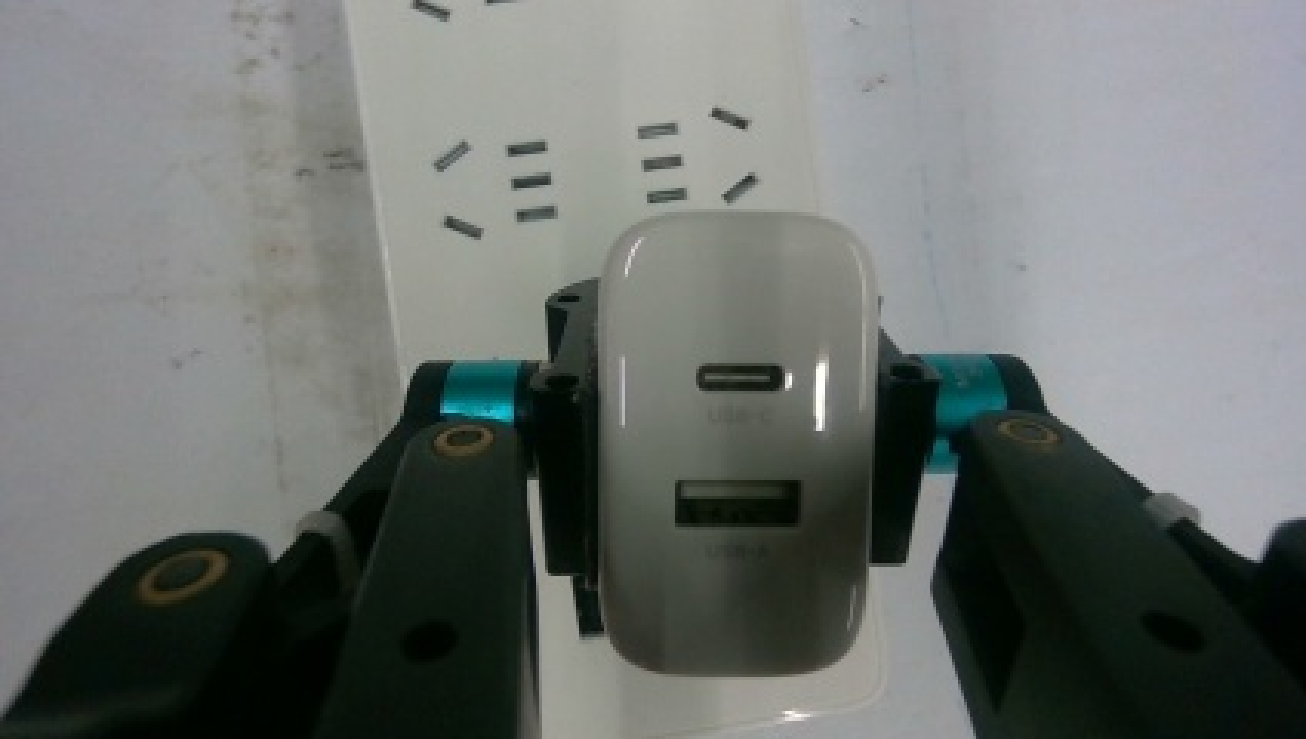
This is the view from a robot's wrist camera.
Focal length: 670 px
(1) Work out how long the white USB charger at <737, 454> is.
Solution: close to 60 millimeters
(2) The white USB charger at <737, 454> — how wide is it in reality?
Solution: roughly 35 millimeters
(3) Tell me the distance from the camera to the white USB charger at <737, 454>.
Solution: Roughly 84 millimeters from the viewpoint.
